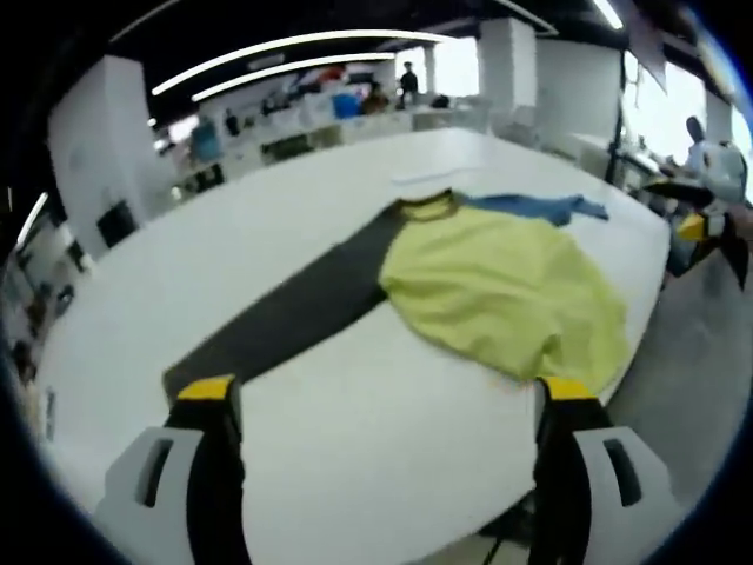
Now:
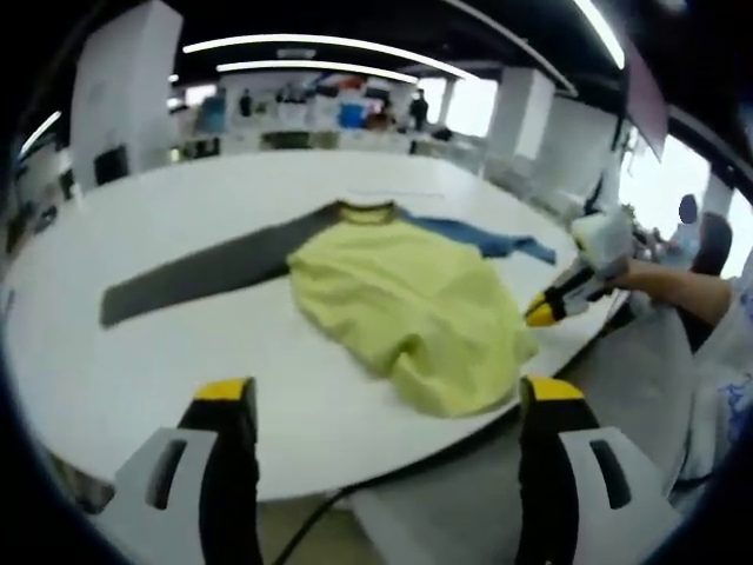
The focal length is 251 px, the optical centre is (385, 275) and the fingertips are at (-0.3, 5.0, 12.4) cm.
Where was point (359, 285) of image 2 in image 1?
[475, 294]
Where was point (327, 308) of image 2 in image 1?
[451, 328]
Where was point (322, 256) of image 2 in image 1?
[414, 268]
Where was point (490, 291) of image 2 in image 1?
[580, 265]
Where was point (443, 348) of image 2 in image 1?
[569, 337]
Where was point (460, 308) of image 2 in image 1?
[564, 291]
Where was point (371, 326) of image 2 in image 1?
[505, 337]
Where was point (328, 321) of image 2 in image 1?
[460, 343]
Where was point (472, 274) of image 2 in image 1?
[560, 252]
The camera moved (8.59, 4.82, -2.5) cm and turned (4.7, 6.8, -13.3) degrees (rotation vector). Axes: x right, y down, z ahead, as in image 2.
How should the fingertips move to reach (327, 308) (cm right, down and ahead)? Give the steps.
Same point in image 1: (451, 328)
Lens distortion: small
Corrected for the turn = (451, 328) rotated by (-4.7, -6.8, 13.3) degrees = (405, 359)
Disparity in x = 405 − 327 = 78 px
Pixels from centre = 405 − 385 = 20 px
Depth = (focal length × move right − pixels from centre × move ahead) ÷ disparity = (251 × 8.59 − 20 × (-2.5)) ÷ 78 = (2156.09 − (-50)) ÷ 78 = 2206.09 ÷ 78 = 28.3 cm
Right of the camera ≈ -6.7 cm
Down from the camera ≈ 3.9 cm
From the fingertips = (right, down, depth) − fingertips = (-6.7, 3.9, 28.3) − (-0.3, 5.0, 12.4) = (-6.4, -1.1, 15.9) cm
Between the fingers? no
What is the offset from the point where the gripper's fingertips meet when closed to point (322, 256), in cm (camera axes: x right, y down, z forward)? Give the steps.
Same point in image 1: (414, 268)
Lens distortion: small
Corrected for the turn = (414, 268) rotated by (-4.7, -6.8, 13.3) degrees = (383, 292)
Disparity in x = 383 − 322 = 61 px
Pixels from centre = 383 − 385 = -2 px
Depth = (focal length × move right − pixels from centre × move ahead) ÷ disparity = (251 × 8.59 − (-2) × (-2.5)) ÷ 61 = (2156.09 − 5) ÷ 61 = 2151.09 ÷ 61 = 35.3 cm
Right of the camera ≈ -9.0 cm
Down from the camera ≈ -2.8 cm
From the fingertips = (right, down, depth) − fingertips = (-9.0, -2.8, 35.3) − (-0.3, 5.0, 12.4) = (-8.7, -7.8, 22.9) cm
Between the fingers? no
